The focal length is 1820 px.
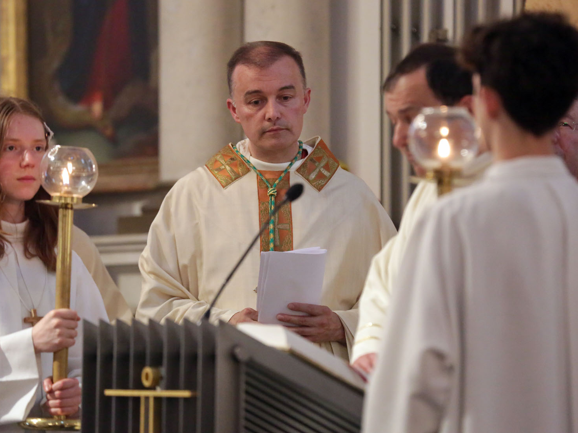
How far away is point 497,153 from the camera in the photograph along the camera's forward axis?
3.63 m

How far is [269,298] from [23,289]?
89 centimetres

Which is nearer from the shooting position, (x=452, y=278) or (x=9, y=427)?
(x=452, y=278)

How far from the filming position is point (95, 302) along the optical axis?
22.5 ft

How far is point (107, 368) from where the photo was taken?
4.35 metres

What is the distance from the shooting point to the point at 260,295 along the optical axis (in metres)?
6.13

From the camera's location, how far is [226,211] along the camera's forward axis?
753cm

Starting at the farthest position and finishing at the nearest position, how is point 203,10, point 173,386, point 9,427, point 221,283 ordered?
point 203,10
point 221,283
point 9,427
point 173,386

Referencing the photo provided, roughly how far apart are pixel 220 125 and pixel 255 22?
77 cm

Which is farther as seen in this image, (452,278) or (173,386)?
(173,386)

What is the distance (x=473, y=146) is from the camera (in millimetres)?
3682

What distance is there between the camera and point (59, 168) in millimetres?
5119

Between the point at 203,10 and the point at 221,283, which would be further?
the point at 203,10

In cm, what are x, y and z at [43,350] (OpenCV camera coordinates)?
(-75, 41, 557)

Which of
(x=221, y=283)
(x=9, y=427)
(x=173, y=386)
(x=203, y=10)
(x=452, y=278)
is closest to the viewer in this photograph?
(x=452, y=278)

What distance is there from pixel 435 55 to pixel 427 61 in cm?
2

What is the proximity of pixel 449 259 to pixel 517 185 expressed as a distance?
0.67ft

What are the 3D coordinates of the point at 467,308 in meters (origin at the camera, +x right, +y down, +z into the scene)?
(0.33, 0.17, 3.41)

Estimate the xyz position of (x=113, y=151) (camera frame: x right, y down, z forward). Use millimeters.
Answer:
(-1263, -468, 13130)

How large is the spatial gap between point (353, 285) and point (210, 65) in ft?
16.6

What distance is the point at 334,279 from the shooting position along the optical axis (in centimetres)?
720

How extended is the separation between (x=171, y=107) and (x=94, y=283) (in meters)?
5.51

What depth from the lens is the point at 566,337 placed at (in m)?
3.47
